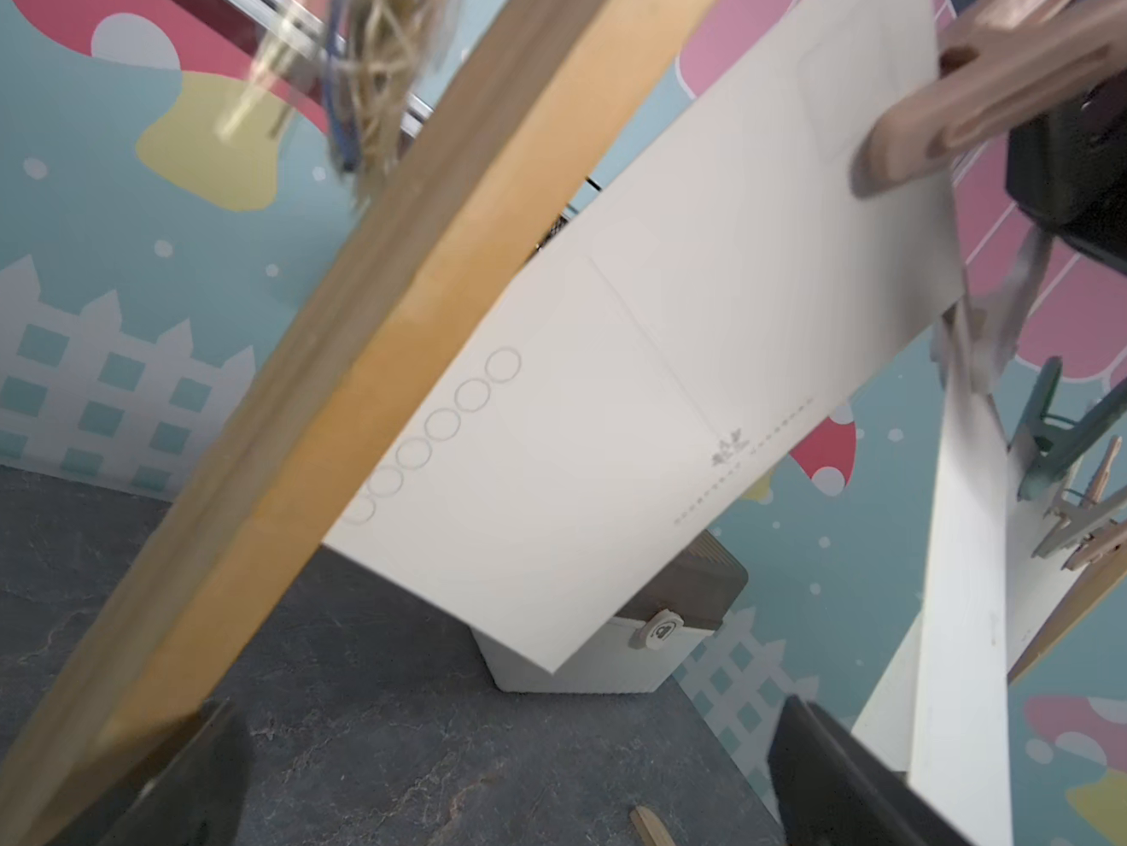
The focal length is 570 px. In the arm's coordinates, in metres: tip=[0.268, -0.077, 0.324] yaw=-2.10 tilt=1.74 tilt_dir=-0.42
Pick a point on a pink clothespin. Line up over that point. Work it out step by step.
Pink clothespin: pixel (1028, 47)
Spot straight below the gripper: below the image
Gap right in the image ≈ 0.026 m
Gap up in the image ≈ 0.041 m
Image right, in the arm's axes = (cos(yaw), sin(yaw)) = (cos(-2.10), sin(-2.10)) = (-0.505, -0.863)
Image up, in the arm's axes = (-sin(yaw), cos(yaw)) = (0.863, -0.505)
Move = gap right · image right + gap up · image up = 0.026 · (-0.505, -0.863) + 0.041 · (0.863, -0.505) = (0.022, -0.043) m
Target = tip + move = (0.268, -0.077) + (0.022, -0.043) = (0.290, -0.120) m
Length of the move = √(0.022² + (-0.043)²) = 0.048 m
Lined up already (within 0.02 m)? 0.048 ≥ 0.02, so no
